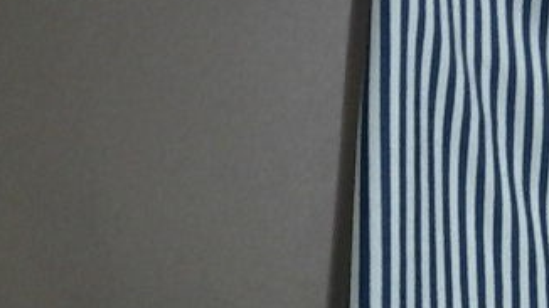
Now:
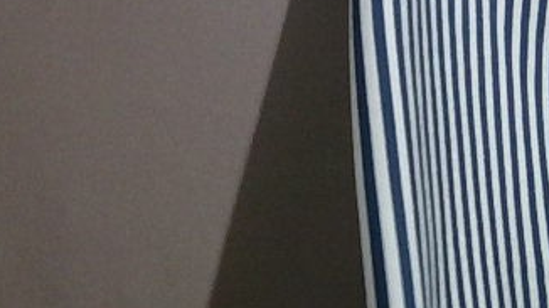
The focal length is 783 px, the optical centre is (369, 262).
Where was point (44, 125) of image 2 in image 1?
out of view
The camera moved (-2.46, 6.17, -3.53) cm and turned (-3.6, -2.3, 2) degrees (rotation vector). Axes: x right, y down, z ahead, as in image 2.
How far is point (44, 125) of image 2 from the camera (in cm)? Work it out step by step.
Same point in image 1: out of view, so can't triangulate
Depth by eye: about 19.5 cm
